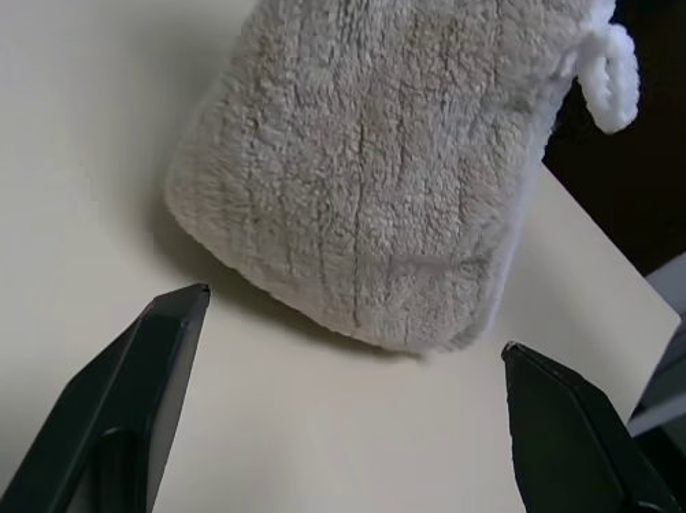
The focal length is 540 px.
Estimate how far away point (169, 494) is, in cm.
18.8
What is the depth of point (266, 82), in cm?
19.0
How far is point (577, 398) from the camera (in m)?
0.098
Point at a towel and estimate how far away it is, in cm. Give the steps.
Pixel: (358, 158)
Edges: (246, 20), (533, 181)
Size in the image = sqrt((533 - 246)**2 + (181 - 20)**2) = 329 px
Real size ~ 12.0 cm
Distance = focal length * real size / size in the image = 540 * 12.0 / 329 = 19.7 cm
